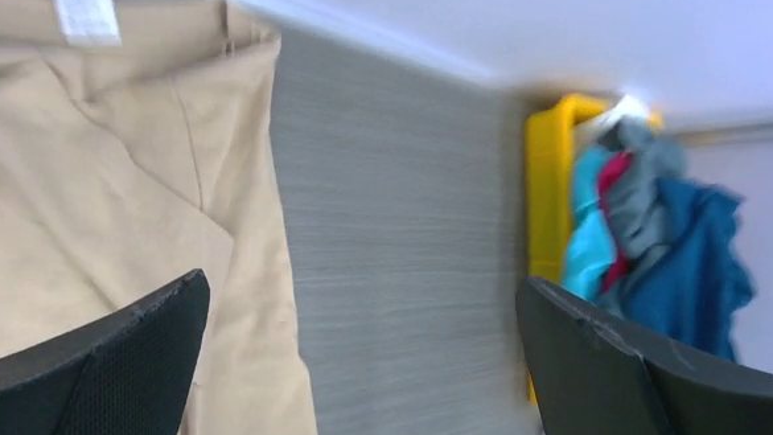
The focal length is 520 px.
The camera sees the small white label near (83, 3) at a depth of 32.8 cm.
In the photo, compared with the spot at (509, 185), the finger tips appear lower.
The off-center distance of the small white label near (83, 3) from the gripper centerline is 18.2 cm to the left.
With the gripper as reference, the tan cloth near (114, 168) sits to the left.
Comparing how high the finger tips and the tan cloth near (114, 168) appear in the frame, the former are lower.
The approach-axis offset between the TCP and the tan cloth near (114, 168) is 16.1 cm.
